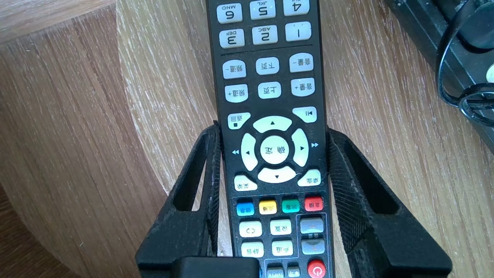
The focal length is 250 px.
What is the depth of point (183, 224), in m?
0.073
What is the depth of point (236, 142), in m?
0.116
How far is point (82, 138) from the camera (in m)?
0.231
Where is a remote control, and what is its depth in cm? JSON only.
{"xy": [264, 31], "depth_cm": 10.9}
